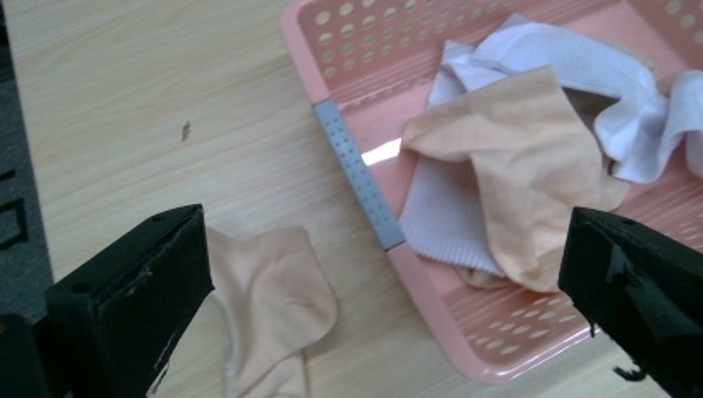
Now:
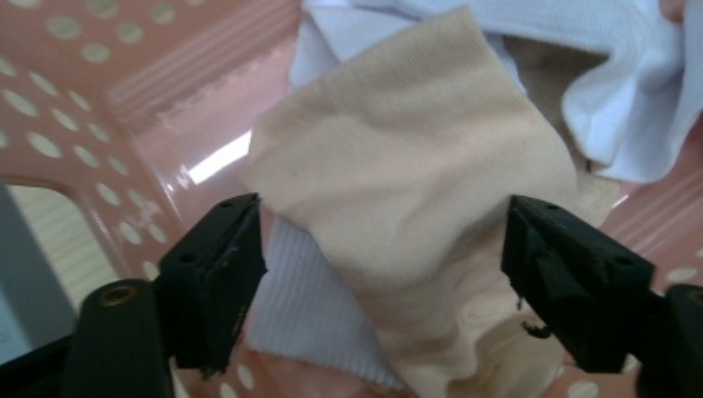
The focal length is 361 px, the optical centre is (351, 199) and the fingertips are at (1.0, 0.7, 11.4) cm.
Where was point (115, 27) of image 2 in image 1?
[346, 60]
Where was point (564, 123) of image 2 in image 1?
[595, 134]
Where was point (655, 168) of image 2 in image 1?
[651, 175]
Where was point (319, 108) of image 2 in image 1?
[459, 111]
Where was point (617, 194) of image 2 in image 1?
[629, 190]
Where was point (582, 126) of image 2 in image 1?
[606, 138]
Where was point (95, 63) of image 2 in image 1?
[327, 78]
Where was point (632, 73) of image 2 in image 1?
[636, 117]
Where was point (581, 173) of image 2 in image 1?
[605, 172]
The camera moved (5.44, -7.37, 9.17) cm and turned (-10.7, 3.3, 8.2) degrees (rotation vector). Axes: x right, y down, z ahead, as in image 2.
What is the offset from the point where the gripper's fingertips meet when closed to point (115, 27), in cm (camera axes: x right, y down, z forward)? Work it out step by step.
Same point in image 1: (346, 60)
Lens distortion: small
Corrected for the turn = (346, 60) rotated by (10.7, -3.3, -8.2) degrees = (297, -21)
Disparity in x = 297 - 115 = 182 px
Pixels from centre = 297 - 351 = -54 px
Depth = (focal length * move right - pixels from centre * move ahead) / disparity = (361 * 5.44 - (-54) * 9.17) / 182 = (1963.84 - (-495.18)) / 182 = 2459.02 / 182 = 13.5 cm
Right of the camera = (x - centre x) * depth / focal length = (115 - 351) * 13.5 / 361 = -8.8 cm
Down from the camera = (y - centre y) * depth / focal length = (27 - 199) * 13.5 / 361 = -6.4 cm
Offset = (right, down, depth) - fingertips = (-8.8, -6.4, 13.5) - (1.0, 0.7, 11.4) = (-9.8, -7.1, 2.1) cm
Would the fingertips close on that exact spot? no
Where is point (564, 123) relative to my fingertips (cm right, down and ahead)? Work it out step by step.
Same point in image 1: (595, 134)
Lens distortion: small
Corrected for the turn = (595, 134) rotated by (10.7, -3.3, -8.2) degrees = (563, 31)
Disparity in y = 31 - 123 = -92 px
Pixels from centre = 31 - 199 = -168 px
Depth = (focal length * move down - pixels from centre * move ahead) / disparity = (361 * (-7.37) - (-168) * 9.17) / (-92) = (-2660.57 - (-1540.56)) / (-92) = -1120.01 / (-92) = 12.2 cm
Right of the camera = (x - centre x) * depth / focal length = (564 - 351) * 12.2 / 361 = 7.2 cm
Down from the camera = (y - centre y) * depth / focal length = (123 - 199) * 12.2 / 361 = -2.6 cm
Offset = (right, down, depth) - fingertips = (7.2, -2.6, 12.2) - (1.0, 0.7, 11.4) = (6.2, -3.3, 0.8) cm
Would the fingertips close on that exact spot? no
